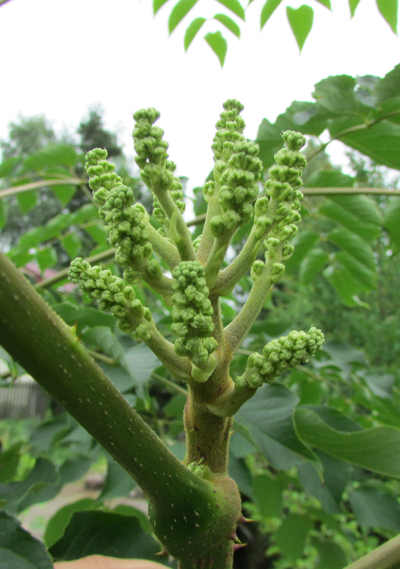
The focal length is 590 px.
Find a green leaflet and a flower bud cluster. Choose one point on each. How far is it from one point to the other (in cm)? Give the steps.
Green leaflet: pixel (95, 534), depth ≈ 21.1 cm
Flower bud cluster: pixel (120, 214), depth ≈ 13.4 cm
Gap in the image plane ≈ 10.6 cm
Depth gap = 21.1 − 13.4 = 7.7 cm
Straight-line distance = √(gap in the image plane² + depth gap²) = √(10.6² + 7.7²) = 13.1 cm
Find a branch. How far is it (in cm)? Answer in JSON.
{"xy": [255, 299], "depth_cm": 15.4}
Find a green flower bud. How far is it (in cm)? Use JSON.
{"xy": [192, 313], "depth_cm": 13.1}
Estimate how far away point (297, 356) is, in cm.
13.8
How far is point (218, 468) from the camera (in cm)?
16.2
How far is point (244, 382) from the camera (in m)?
0.14
